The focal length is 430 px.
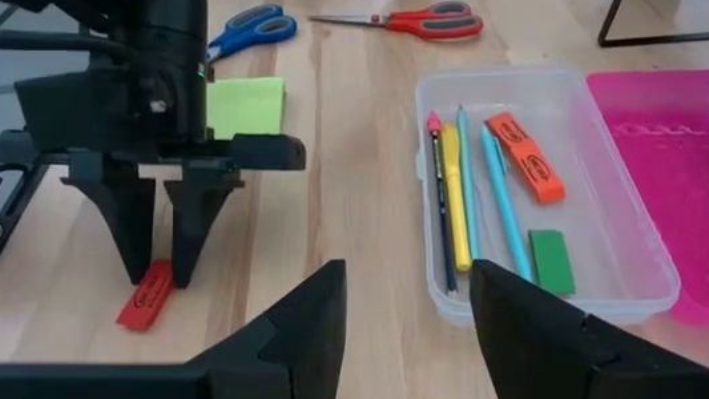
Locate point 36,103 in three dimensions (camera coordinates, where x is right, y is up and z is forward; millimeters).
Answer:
(-157, 48, 214)

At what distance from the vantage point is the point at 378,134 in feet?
1.211

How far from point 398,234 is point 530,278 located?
0.091 meters

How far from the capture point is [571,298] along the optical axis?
260 millimetres

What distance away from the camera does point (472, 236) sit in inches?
11.28

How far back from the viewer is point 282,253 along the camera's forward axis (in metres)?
0.300

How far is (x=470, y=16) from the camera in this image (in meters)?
0.462

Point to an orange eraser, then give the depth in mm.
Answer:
(526, 157), 324 mm

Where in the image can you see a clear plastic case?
(649, 266)

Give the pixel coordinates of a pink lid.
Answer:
(697,178)

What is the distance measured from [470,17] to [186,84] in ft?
1.109

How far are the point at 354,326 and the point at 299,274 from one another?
0.052 metres

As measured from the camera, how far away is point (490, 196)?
318 millimetres

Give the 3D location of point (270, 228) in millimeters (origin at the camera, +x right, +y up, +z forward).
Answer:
(-61, -21, 314)

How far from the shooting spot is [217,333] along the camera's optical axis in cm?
26.5

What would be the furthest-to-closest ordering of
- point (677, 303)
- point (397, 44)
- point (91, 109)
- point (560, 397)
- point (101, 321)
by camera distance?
point (397, 44)
point (101, 321)
point (677, 303)
point (91, 109)
point (560, 397)

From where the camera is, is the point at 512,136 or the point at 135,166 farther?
the point at 512,136

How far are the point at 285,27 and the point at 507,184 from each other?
0.304 meters

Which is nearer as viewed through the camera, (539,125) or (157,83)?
(157,83)

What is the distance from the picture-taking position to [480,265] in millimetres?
101
